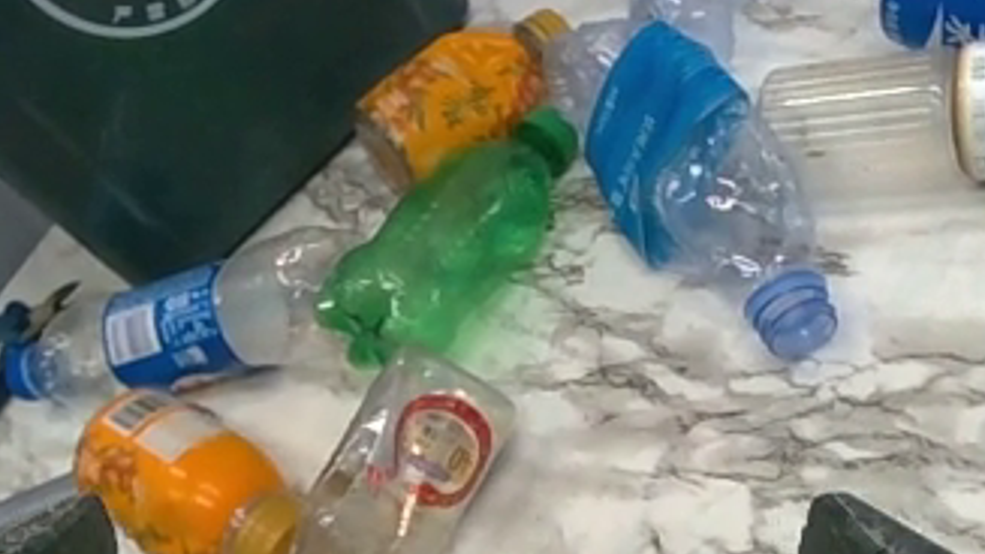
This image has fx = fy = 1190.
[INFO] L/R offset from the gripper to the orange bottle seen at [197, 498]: Left by 11.9 cm.
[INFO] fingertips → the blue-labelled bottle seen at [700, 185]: 35.5 cm.
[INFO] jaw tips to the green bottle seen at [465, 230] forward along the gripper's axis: 30.2 cm.
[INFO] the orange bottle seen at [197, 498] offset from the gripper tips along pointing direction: 20.0 cm.
